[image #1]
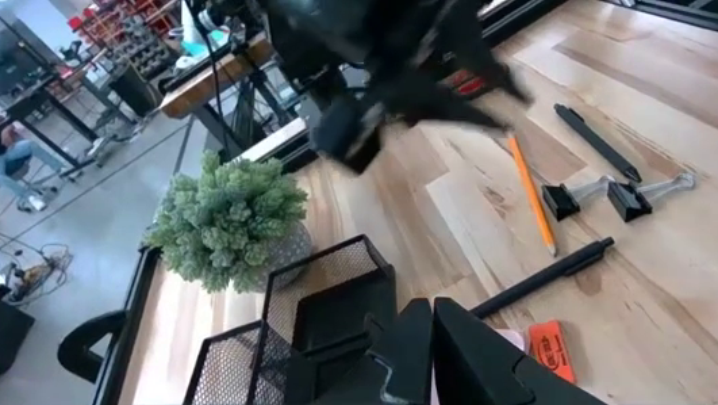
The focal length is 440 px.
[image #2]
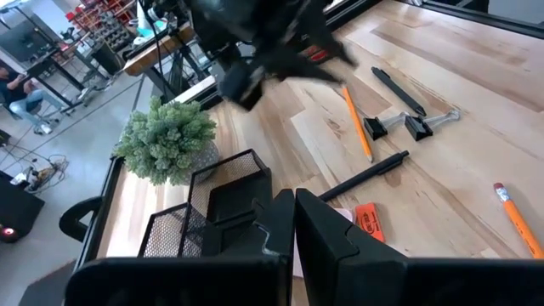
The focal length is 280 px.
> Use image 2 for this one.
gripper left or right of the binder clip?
left
